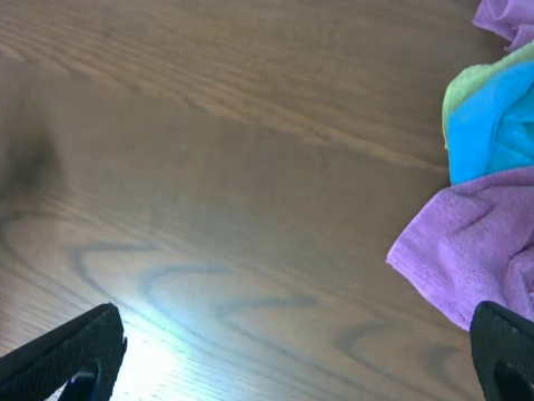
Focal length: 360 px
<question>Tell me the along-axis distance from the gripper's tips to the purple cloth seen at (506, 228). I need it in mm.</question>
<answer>The purple cloth seen at (506, 228) is 235 mm ahead.</answer>
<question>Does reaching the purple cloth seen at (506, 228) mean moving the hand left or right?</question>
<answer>Right, no doubt.</answer>
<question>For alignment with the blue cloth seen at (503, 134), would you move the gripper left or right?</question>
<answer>Confirmed: right.</answer>
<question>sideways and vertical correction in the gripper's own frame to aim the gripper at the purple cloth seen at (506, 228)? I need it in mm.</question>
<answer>The in-plane displacement from the gripper axis to the purple cloth seen at (506, 228) amounts to 208 mm to the right and 100 mm down.</answer>
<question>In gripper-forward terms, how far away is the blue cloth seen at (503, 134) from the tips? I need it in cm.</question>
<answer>Something like 30.6 cm.</answer>
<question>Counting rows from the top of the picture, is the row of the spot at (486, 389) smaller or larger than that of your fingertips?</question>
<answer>The row number is larger for the spot at (486, 389).</answer>
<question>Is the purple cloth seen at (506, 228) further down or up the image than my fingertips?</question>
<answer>The purple cloth seen at (506, 228) is further up in the image.</answer>
